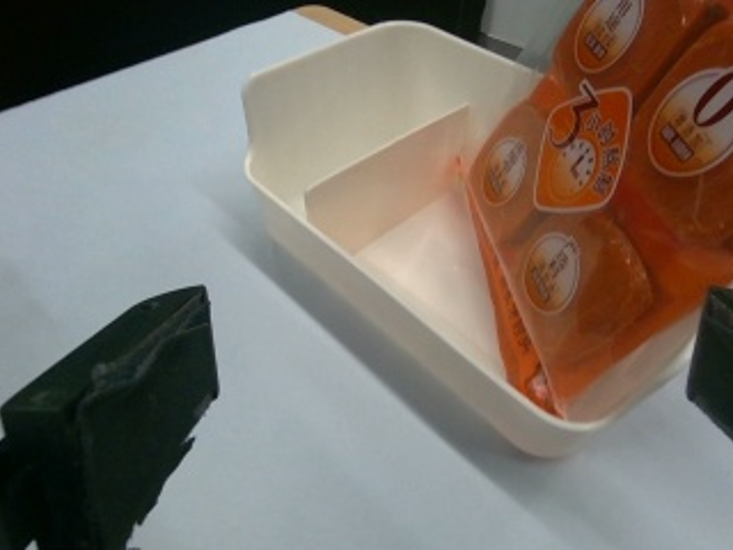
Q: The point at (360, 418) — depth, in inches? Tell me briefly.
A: Approximately 9.3 inches.
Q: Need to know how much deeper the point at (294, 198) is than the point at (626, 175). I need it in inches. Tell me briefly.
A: Roughly 5.3 inches farther from the camera.
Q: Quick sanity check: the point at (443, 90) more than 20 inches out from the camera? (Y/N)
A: N
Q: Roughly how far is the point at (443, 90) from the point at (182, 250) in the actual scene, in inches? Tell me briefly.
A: ~7.5 inches
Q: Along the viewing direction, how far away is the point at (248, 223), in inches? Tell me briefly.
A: Somewhere near 12.7 inches.
